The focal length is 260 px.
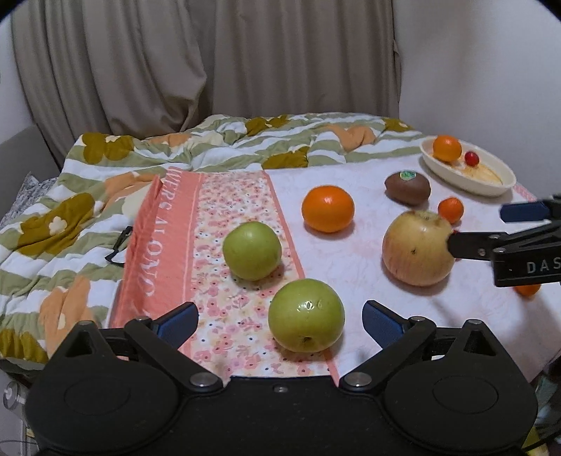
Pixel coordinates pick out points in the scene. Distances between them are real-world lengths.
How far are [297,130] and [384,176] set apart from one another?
2.530 ft

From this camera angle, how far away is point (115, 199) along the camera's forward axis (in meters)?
0.70

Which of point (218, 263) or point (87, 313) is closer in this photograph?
point (218, 263)

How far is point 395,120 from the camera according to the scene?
1.13 m

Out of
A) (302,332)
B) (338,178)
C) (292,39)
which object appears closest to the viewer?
(302,332)

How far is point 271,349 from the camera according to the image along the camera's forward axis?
18.9 cm

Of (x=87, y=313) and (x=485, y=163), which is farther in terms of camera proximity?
(x=87, y=313)

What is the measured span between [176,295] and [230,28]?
135.5cm

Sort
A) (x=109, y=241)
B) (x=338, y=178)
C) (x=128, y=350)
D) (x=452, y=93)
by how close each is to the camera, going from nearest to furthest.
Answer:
(x=128, y=350) → (x=338, y=178) → (x=109, y=241) → (x=452, y=93)

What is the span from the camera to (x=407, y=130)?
1043 millimetres

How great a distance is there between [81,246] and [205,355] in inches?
25.87

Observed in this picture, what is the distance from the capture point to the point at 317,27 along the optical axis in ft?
3.38

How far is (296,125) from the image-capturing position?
3.589 ft

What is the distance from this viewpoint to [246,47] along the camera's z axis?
3.543ft

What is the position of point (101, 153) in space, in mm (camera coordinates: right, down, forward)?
(-707, -358, 806)

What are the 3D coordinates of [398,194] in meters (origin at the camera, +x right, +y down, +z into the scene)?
(0.149, -0.064, 0.305)

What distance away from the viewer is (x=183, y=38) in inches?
34.84

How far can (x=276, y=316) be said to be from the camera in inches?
6.59

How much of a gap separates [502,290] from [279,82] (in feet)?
4.71

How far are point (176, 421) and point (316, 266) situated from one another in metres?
0.21

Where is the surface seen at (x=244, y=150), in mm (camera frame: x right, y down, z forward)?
(-139, -355, 935)

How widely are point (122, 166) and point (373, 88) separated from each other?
142.7 cm

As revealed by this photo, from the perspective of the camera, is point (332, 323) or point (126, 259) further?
point (126, 259)
